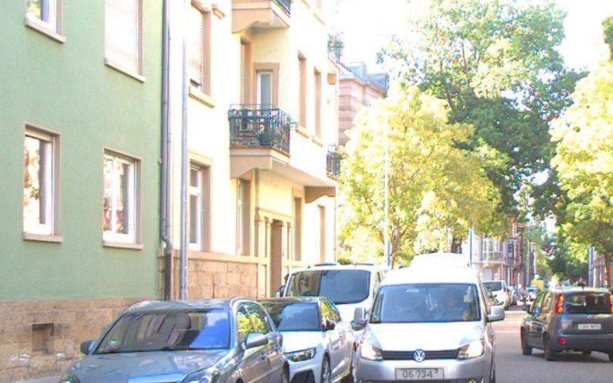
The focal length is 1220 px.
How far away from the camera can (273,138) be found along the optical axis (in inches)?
1156

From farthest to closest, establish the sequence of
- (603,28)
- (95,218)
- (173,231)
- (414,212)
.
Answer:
(414,212)
(603,28)
(173,231)
(95,218)

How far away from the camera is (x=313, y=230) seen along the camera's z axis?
39060 mm

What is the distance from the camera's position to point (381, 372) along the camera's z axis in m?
15.3

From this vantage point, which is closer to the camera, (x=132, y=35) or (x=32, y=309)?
(x=32, y=309)

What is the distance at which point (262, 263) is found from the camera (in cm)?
3190

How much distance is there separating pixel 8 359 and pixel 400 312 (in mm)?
5572

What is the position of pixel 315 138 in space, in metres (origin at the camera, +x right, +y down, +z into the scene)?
(0.26, -1.40, 34.07)

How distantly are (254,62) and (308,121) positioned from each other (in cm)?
262

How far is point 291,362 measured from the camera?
15.1 meters

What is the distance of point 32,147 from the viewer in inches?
767

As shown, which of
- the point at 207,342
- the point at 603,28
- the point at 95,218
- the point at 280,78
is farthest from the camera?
the point at 603,28

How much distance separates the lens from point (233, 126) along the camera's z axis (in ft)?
96.7

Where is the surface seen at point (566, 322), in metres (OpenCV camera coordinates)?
(5.34, 2.57, 24.77)

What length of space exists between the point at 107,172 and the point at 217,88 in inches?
279

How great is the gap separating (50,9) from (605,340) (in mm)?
12589

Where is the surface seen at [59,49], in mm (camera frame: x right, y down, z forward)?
(-3808, -2084, 19547)

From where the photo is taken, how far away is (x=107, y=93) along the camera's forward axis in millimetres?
21507

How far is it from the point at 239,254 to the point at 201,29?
211 inches

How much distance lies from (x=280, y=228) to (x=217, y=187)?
258 inches

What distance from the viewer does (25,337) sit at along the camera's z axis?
17989 mm

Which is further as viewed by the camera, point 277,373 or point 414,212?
point 414,212
